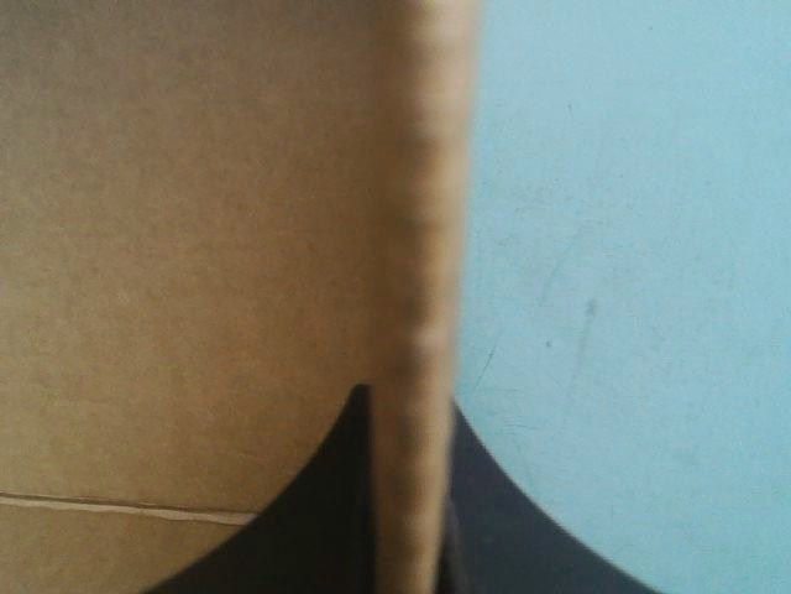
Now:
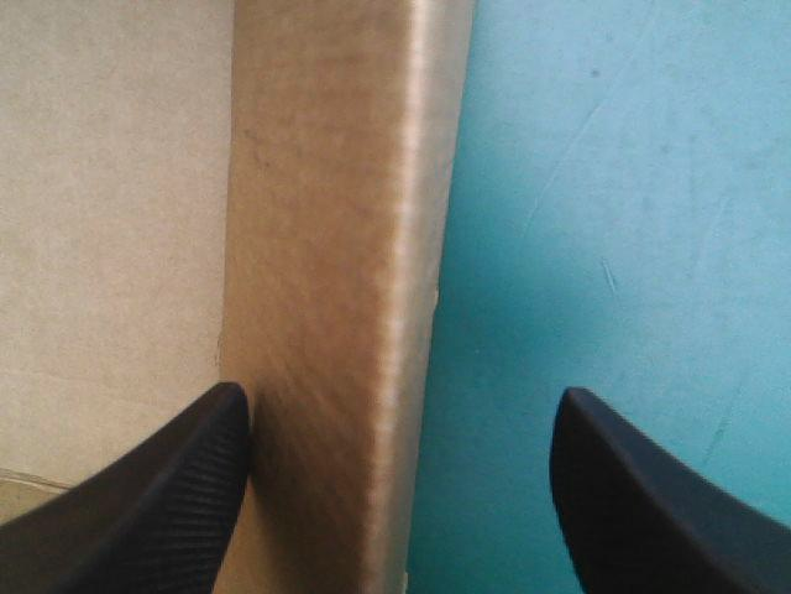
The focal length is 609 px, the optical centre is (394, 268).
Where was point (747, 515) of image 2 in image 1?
on the gripper
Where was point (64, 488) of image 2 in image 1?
[180, 372]
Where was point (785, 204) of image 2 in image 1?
[520, 260]
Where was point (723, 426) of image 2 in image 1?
[499, 352]
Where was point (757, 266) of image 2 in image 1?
[510, 284]
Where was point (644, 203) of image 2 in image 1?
[466, 256]
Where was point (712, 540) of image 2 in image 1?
on the gripper
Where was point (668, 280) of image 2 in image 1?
[475, 287]
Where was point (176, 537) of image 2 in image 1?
on the gripper
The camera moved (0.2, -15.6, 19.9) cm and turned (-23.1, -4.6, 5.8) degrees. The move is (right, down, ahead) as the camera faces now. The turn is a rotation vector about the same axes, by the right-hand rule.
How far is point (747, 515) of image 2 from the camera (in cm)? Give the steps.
Same point in image 1: it moves with the camera, so can't triangulate
Estimated depth ≈ 7.8 cm
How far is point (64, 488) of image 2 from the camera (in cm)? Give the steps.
Same point in image 1: (180, 372)
Lens distortion: small
With the camera's turn undone = (180, 372) rotated by (23.1, 4.6, -5.8) degrees = (232, 142)
Parallax in y = 142 - 488 = -346 px
Pixels from centre = 142 - 268 = -126 px
Depth = (focal length · move down - pixels from centre · move ahead) / parallax = (609 · (-15.6) - (-126) · 19.9) / (-346) = (-9500.4 - (-2507.4)) / (-346) = -6993 / (-346) = 20.2 cm
